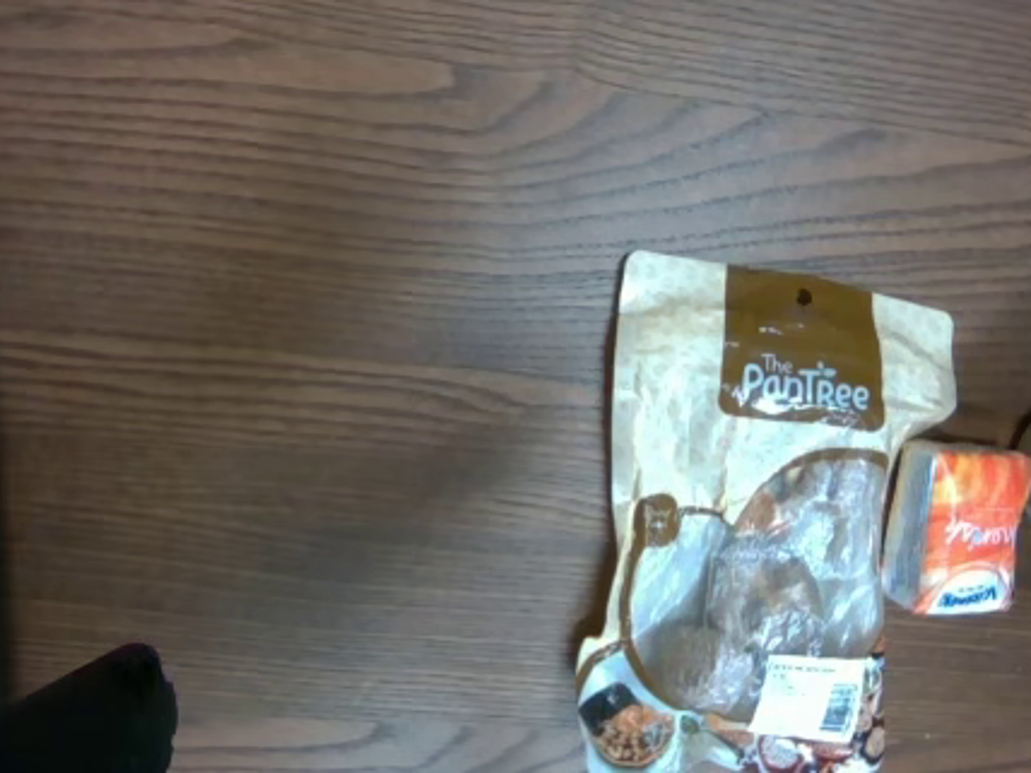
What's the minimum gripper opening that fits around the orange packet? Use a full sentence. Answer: Measured across, the orange packet comes to 0.054 m.
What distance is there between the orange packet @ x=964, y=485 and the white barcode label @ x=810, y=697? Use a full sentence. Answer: The distance of the orange packet @ x=964, y=485 from the white barcode label @ x=810, y=697 is about 0.112 m.
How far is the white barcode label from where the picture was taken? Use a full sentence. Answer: The white barcode label has a depth from the camera of 0.336 m.
